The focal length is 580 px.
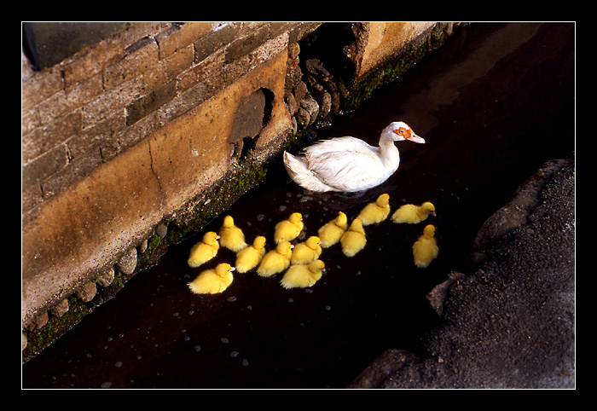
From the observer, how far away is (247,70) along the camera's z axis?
5.19 m

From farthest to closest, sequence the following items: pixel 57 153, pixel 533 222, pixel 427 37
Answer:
pixel 427 37 → pixel 533 222 → pixel 57 153

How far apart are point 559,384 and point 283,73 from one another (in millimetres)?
3718

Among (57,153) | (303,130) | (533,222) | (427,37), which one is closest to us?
(57,153)

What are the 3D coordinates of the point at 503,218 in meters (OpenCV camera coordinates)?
(1.80, 0.12, 5.04)

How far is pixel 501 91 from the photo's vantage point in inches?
300

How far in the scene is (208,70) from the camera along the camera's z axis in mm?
4707

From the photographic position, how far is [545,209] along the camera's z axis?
502cm

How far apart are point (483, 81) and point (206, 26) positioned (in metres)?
4.65

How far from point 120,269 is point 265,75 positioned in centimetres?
224

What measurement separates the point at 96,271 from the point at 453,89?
515 centimetres

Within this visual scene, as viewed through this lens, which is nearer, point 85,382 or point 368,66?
point 85,382

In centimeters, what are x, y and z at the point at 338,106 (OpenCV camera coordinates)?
(49, -122, 707)

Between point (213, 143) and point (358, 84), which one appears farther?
point (358, 84)

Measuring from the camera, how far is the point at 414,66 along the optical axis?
26.7ft

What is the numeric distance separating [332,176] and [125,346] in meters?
2.47

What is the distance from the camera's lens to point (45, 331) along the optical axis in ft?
15.0

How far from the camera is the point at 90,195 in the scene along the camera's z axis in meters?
4.32

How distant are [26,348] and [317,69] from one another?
430 cm

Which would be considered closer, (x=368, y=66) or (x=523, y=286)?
(x=523, y=286)

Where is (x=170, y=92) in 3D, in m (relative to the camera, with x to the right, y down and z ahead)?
(-0.99, -0.87, 4.46)

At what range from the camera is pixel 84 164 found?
4105mm

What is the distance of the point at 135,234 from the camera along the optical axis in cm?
496
